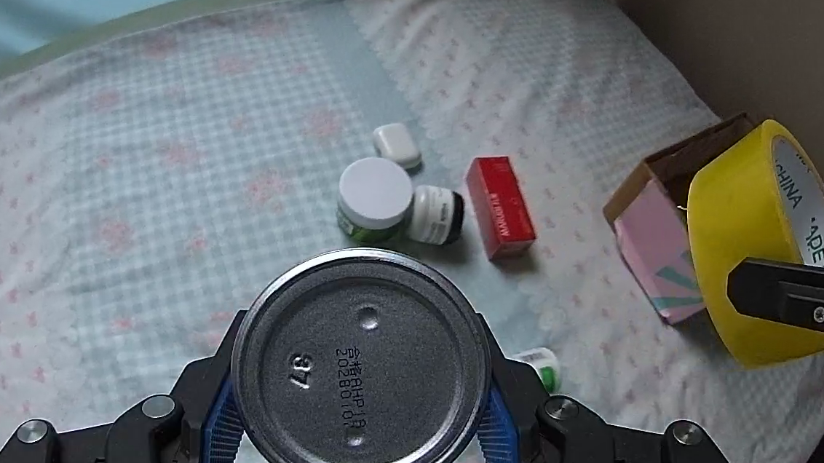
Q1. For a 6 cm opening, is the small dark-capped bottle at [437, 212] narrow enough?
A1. yes

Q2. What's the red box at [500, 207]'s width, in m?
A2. ~0.053 m

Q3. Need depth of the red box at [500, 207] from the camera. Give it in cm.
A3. ~43.8 cm

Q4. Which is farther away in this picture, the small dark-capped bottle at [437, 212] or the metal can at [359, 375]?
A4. the small dark-capped bottle

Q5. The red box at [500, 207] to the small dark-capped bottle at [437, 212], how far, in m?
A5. ~0.072 m

